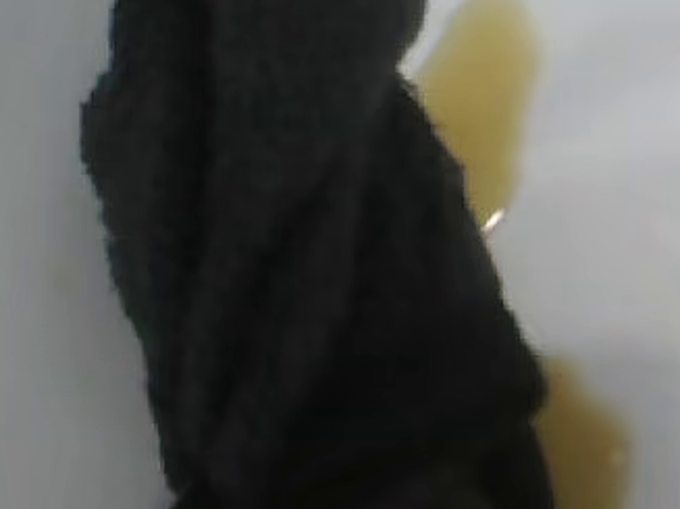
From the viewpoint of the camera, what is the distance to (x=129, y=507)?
0.14 metres

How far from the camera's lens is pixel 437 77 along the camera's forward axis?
13.8cm

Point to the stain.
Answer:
(487, 67)

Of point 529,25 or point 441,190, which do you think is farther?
point 529,25

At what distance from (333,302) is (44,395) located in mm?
57

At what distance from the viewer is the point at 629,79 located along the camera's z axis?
5.32 inches

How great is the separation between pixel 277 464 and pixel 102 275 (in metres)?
0.05

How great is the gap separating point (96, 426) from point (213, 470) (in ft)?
0.14

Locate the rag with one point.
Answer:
(277, 212)

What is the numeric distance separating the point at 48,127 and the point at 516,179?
6.2 centimetres

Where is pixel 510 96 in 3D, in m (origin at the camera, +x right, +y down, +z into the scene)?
(0.022, -0.020, 0.137)

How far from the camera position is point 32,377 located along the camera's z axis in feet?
0.46

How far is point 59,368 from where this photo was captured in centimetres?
14.0

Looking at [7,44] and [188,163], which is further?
[7,44]

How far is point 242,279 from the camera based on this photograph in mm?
100

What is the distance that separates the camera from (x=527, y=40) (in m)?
0.14

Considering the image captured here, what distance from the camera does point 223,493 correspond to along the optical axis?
0.10 meters

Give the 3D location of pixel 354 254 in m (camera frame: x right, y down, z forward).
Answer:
(0.001, 0.000, 0.103)

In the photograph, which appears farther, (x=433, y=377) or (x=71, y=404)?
(x=71, y=404)
